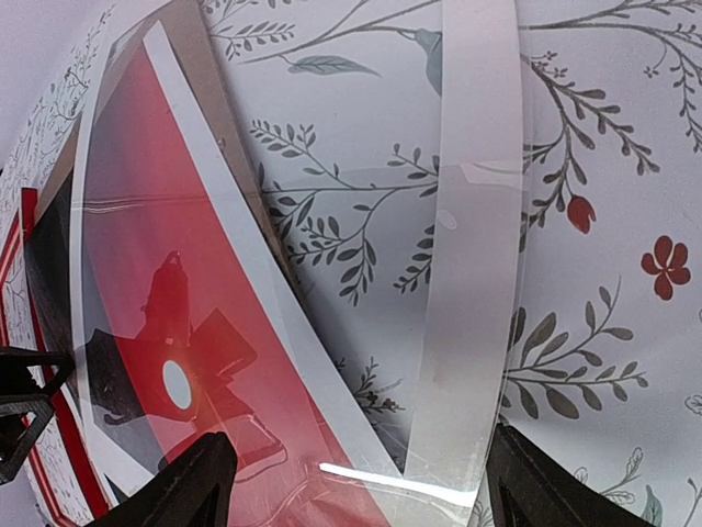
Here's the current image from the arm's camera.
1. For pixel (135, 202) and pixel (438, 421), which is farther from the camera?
pixel (135, 202)
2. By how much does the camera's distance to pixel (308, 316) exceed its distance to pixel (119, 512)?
around 7.8 cm
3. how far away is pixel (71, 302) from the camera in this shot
around 24.1 cm
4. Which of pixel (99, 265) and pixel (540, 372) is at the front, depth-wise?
pixel (540, 372)
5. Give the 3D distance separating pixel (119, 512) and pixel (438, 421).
around 9.5 cm
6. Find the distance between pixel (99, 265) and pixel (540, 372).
around 25.5 cm
